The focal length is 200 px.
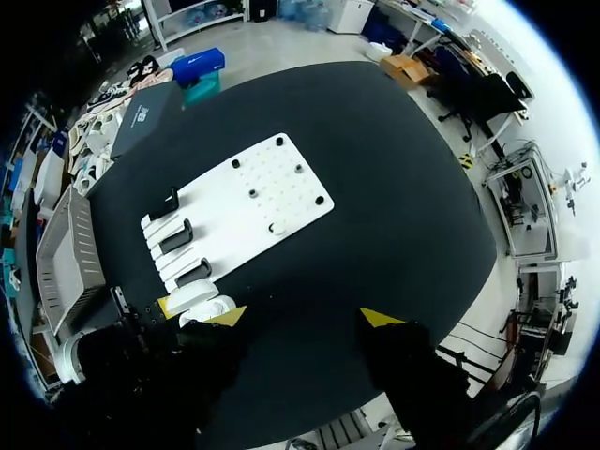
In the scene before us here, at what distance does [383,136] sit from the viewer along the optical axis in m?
0.342

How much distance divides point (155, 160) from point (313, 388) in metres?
0.509

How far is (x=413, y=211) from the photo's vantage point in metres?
0.327

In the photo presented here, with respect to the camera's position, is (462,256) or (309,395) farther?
(462,256)

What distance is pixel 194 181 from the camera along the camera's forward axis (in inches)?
10.94

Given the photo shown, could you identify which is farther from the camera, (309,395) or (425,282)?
(425,282)

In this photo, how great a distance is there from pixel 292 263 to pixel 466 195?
1.450 ft

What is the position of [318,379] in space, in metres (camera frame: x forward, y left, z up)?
(0.269, -0.024, -0.242)

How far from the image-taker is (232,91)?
32.0 cm

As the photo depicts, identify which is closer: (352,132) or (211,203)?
(211,203)

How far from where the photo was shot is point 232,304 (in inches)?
5.77

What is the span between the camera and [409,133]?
35.4 cm

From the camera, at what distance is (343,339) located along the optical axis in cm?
28.3

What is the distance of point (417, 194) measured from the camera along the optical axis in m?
0.333

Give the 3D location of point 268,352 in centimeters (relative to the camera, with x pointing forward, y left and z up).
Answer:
(26.7, 5.5, -18.2)

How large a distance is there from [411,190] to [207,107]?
0.441 m

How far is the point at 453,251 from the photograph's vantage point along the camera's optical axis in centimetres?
32.9

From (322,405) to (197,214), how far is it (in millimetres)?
398

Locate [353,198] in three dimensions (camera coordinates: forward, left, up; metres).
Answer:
(0.314, -0.082, 0.061)

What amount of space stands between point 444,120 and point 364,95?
1885mm

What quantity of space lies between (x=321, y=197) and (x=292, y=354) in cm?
24.9
